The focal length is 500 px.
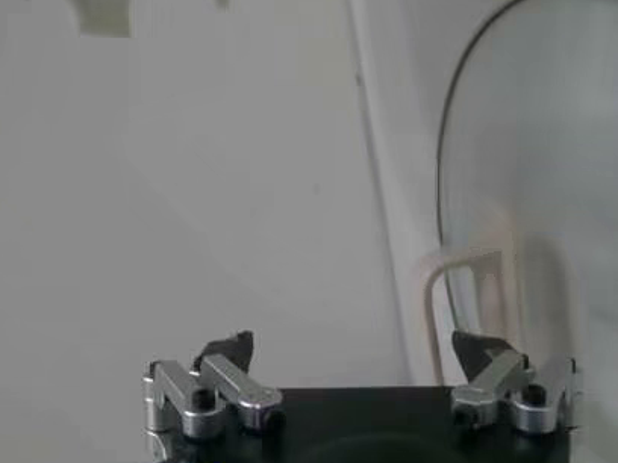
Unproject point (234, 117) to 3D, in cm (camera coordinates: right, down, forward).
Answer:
(-7.9, -12.1, 52.7)

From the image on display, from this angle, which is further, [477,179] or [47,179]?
[47,179]

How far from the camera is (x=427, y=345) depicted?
488 millimetres

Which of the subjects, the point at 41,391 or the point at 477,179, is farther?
the point at 41,391

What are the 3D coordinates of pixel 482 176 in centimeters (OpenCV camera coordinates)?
(10.0, -3.2, 28.2)

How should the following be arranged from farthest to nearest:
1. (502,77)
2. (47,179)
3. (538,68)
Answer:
(47,179), (502,77), (538,68)

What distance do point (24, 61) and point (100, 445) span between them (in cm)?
42.4

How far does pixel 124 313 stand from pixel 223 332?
0.109 m

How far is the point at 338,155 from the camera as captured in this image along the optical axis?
54.7 centimetres

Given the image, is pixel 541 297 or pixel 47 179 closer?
pixel 541 297

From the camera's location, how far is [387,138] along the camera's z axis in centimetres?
48.4

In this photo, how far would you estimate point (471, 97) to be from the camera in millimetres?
275

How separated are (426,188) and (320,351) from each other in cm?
27.4

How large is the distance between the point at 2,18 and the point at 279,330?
424 millimetres

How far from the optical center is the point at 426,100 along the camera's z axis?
35.2 cm

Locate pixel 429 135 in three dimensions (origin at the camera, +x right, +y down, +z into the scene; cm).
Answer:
(8.9, -7.1, 36.4)

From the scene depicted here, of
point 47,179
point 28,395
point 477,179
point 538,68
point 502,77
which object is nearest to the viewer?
point 538,68

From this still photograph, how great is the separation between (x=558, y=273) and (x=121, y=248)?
0.446 m

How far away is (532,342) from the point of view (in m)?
0.266

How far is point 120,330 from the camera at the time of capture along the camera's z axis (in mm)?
557

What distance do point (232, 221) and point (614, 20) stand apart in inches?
17.09

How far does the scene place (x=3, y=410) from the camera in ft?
1.838

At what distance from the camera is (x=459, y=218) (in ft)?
1.079
